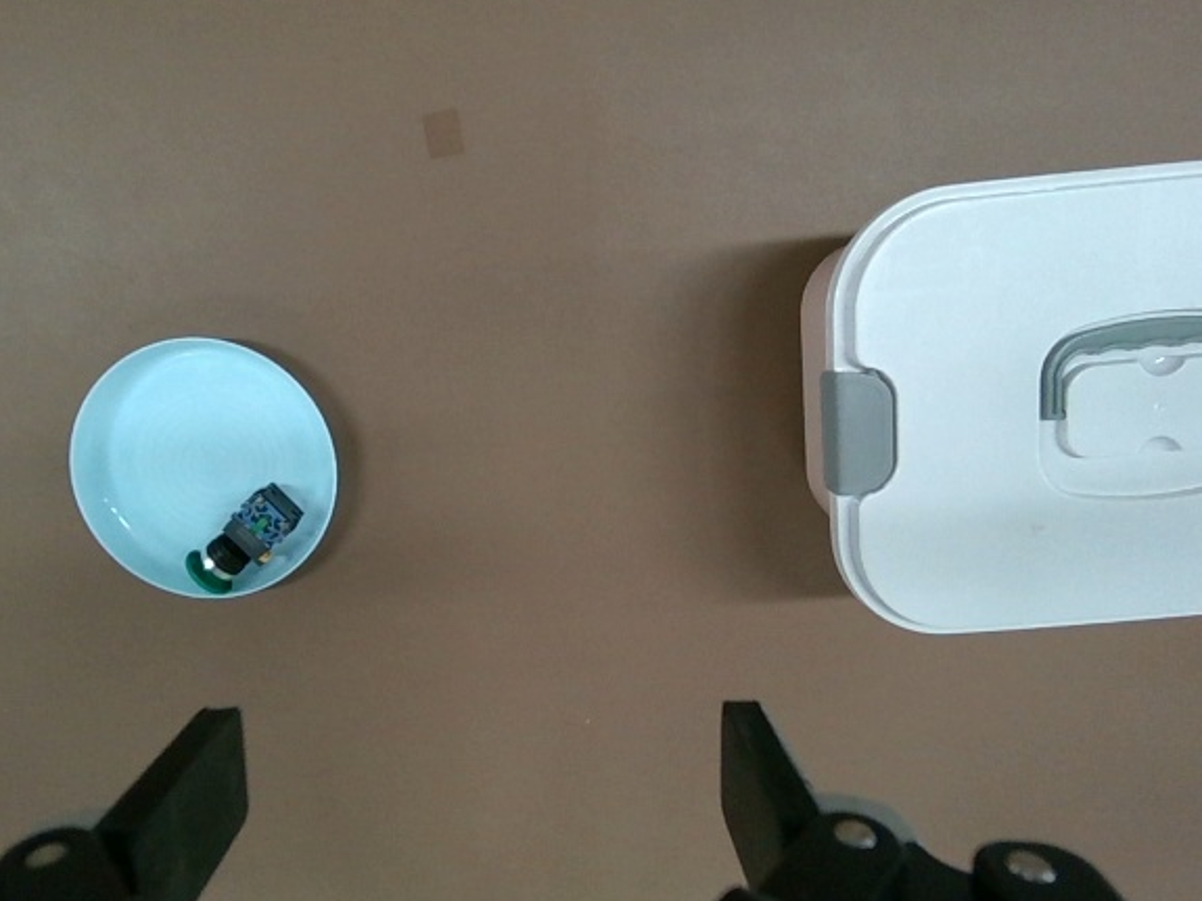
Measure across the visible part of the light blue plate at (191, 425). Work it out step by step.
Physical span ~ 18.3 cm
Opposite edges: (72, 468), (335, 468)
Span in pixels = 335 - 72 = 263 px
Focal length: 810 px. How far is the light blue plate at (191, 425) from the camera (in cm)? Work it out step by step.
Depth = focal length * physical span / span in pixels = 810 * 18.3 / 263 = 56.4 cm
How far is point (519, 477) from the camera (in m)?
0.57
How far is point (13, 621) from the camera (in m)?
0.59
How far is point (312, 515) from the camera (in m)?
0.57
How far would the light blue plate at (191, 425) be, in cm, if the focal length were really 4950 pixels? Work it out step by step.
Depth = focal length * physical span / span in pixels = 4950 * 18.3 / 263 = 344.4 cm
